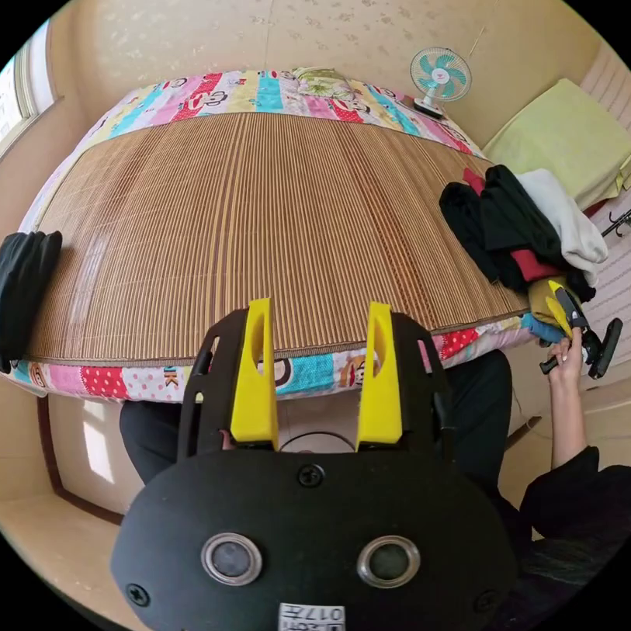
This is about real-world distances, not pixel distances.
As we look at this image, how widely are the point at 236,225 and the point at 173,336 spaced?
0.253 m

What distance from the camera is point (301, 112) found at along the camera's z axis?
671 mm

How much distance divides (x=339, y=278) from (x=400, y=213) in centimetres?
28.9

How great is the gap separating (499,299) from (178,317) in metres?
0.782

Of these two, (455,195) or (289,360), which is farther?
(455,195)

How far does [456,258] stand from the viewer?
510 mm

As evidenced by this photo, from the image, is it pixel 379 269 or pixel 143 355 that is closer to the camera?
pixel 143 355

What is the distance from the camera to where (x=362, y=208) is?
19.81 inches

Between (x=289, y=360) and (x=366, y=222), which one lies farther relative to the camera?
(x=366, y=222)

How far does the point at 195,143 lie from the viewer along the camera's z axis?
0.506 metres

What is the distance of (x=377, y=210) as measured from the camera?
1.672ft

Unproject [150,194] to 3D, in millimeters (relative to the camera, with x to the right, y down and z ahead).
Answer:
(-426, -303, 416)

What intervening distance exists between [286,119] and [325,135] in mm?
178

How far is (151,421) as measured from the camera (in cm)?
30.4

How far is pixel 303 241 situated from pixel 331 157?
36.5 cm

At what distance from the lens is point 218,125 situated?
1.817ft

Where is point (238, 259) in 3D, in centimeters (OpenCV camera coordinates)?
(-14.6, -10.4, 39.4)

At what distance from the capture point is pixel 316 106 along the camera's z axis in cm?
71.4

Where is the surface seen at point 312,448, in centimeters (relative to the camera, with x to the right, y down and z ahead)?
(-1.6, 59.5, 88.9)

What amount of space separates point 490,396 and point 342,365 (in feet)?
1.249

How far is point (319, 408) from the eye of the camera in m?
0.953
